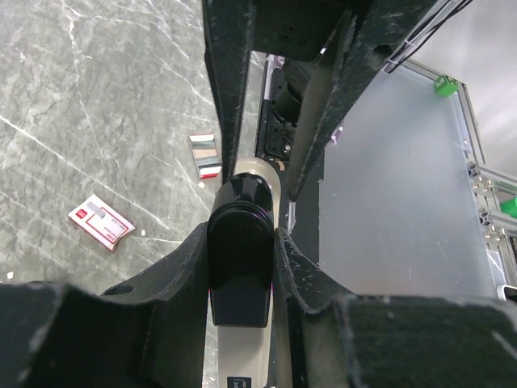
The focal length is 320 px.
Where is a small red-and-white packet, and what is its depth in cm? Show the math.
Location: (94, 216)
Endpoints: (80, 205), (121, 237)
Span in pixels = sqrt((121 - 80)^2 + (237 - 205)^2) = 52 px
True span: about 6.3 cm
Distance from the camera = focal length * true span / span in pixels = 320 * 6.3 / 52 = 38.8 cm
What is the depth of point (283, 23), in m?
0.148
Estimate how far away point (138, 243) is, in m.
0.395
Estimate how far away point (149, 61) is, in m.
0.515
